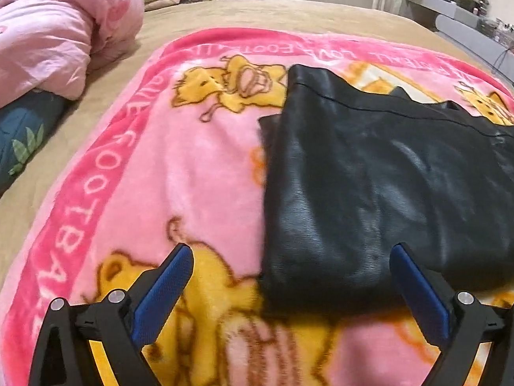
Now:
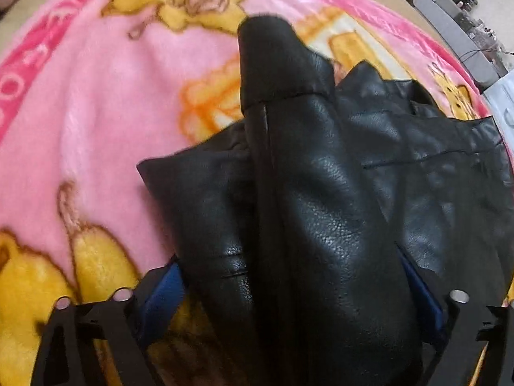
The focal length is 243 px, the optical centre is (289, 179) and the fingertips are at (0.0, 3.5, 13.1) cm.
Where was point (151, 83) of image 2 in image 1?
[227, 152]
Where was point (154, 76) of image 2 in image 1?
[229, 147]
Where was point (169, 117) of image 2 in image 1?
[245, 173]
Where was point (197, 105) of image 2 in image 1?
[264, 163]
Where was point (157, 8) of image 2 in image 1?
[218, 97]
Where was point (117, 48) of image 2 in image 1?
[195, 130]
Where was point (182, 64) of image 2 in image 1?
[248, 136]
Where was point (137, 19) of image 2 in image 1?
[204, 106]
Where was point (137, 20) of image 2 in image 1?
[204, 108]
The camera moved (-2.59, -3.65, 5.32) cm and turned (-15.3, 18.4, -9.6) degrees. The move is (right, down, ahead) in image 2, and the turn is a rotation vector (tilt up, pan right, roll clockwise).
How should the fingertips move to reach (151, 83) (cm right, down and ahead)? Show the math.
Same point in image 1: (227, 152)
Lens distortion: too large to triangulate
Depth ≈ 15.2 cm
Right of the camera ≈ -10.5 cm
Down from the camera ≈ -7.3 cm
Offset = (right, down, depth) − fingertips = (-10.5, -7.3, 15.2) − (0.0, 3.5, 13.1) = (-10.5, -10.8, 2.1) cm
Is that point where the fingertips would close? no
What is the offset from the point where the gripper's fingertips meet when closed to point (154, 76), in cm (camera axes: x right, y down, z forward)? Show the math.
Same point in image 1: (229, 147)
Lens distortion: too large to triangulate
Depth ≈ 15.6 cm
Right of the camera ≈ -10.5 cm
Down from the camera ≈ -8.0 cm
Offset = (right, down, depth) − fingertips = (-10.5, -8.0, 15.6) − (0.0, 3.5, 13.1) = (-10.5, -11.5, 2.5) cm
Is that point where the fingertips would close? no
